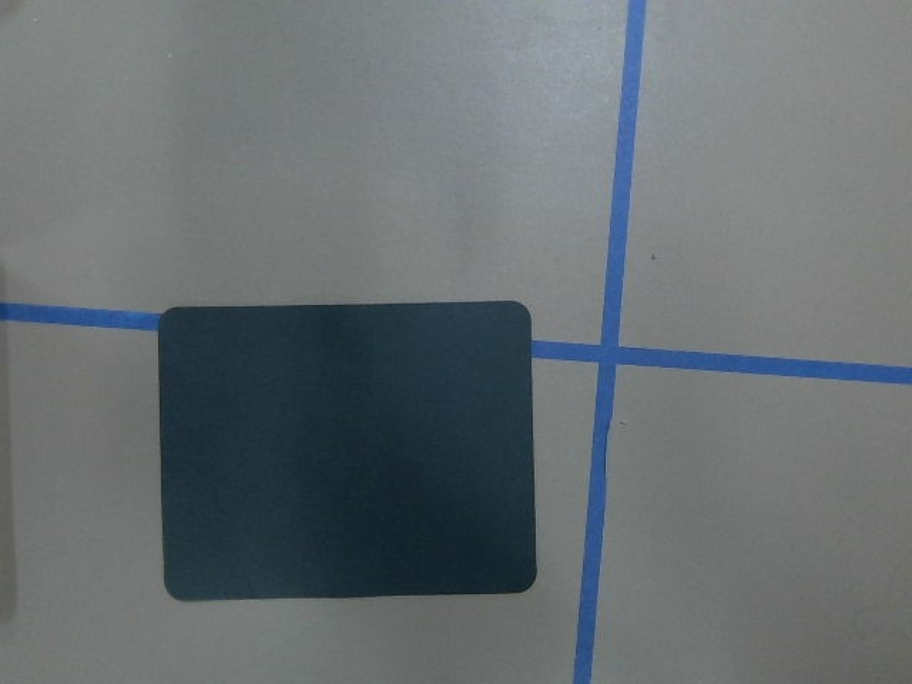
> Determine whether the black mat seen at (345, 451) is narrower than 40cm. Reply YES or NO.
YES
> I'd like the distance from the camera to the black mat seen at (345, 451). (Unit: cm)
Around 37.0cm.
